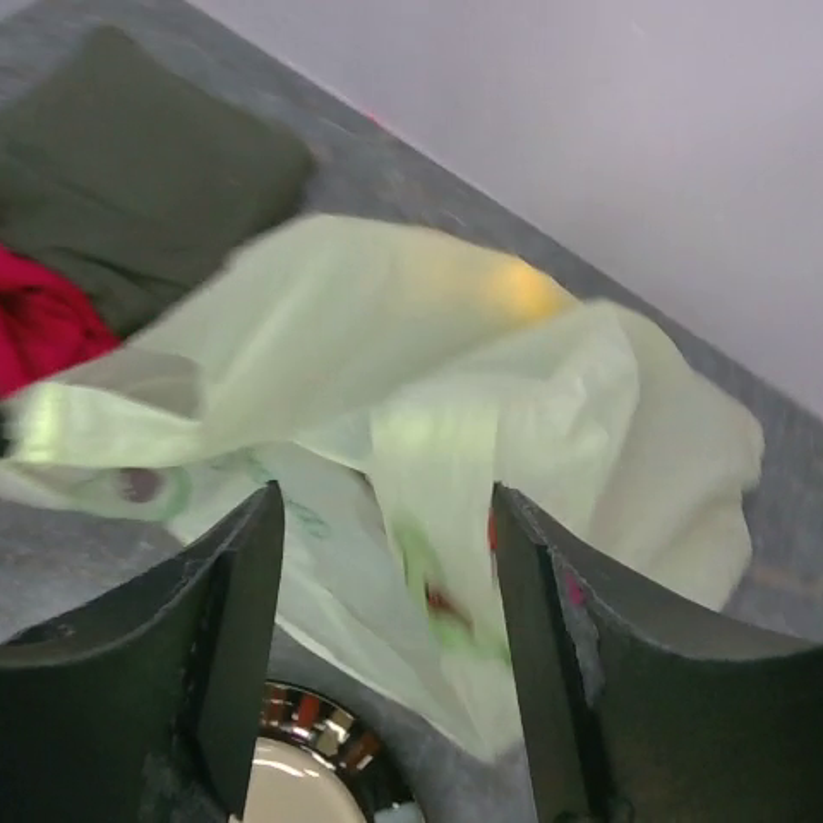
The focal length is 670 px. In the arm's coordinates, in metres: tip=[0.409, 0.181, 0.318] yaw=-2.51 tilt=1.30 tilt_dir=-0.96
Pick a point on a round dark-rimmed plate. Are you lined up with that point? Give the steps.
Round dark-rimmed plate: at (323, 770)
Where the gripper would land if lowered straight down: (347, 651)
Offset right in the image ≈ -0.014 m
Offset up in the image ≈ -0.068 m
Image right, in the arm's axes = (cos(yaw), sin(yaw)) = (cos(-2.51), sin(-2.51)) = (-0.807, -0.590)
Image up, in the arm's axes = (-sin(yaw), cos(yaw)) = (0.590, -0.807)
Move = offset right · image right + offset up · image up = -0.014 · (-0.807, -0.590) + (-0.068) · (0.590, -0.807) = (-0.029, 0.063) m
Target = tip + move = (0.409, 0.181) + (-0.029, 0.063) = (0.380, 0.244) m
Distance to move = √((-0.029)² + 0.063²) = 0.069 m
Lined up (within 0.02 m)? 0.069 ≥ 0.02, so no
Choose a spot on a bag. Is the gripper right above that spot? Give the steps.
Bag: at (292, 369)
Where the gripper would land if lowered straight down: (347, 651)
Offset right in the image ≈ -0.037 m
Offset up in the image ≈ 0.125 m
Image right, in the arm's axes = (cos(yaw), sin(yaw)) = (cos(-2.51), sin(-2.51)) = (-0.807, -0.590)
Image up, in the arm's axes = (-sin(yaw), cos(yaw)) = (0.590, -0.807)
Move = offset right · image right + offset up · image up = -0.037 · (-0.807, -0.590) + 0.125 · (0.590, -0.807) = (0.104, -0.079) m
Target = tip + move = (0.409, 0.181) + (0.104, -0.079) = (0.513, 0.102) m
Distance to move = √(0.104² + (-0.079)²) = 0.131 m
Lined up (within 0.02 m)? 0.131 ≥ 0.02, so no
